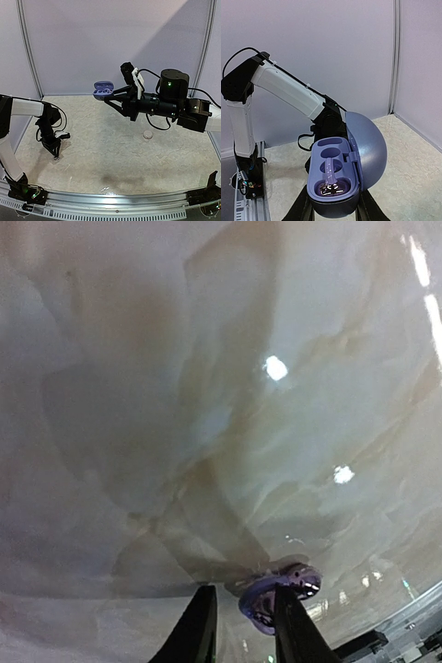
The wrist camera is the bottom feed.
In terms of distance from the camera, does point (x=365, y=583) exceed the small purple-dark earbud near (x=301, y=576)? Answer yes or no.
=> Yes.
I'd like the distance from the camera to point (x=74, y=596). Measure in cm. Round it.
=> Maybe 9 centimetres.
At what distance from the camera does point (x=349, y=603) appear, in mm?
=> Depth: 143 millimetres.
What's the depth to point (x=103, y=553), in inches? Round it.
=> I'd estimate 3 inches.
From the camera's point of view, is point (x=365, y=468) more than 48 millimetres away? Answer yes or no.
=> Yes.
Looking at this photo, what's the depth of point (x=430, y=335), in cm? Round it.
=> That's 6 centimetres.
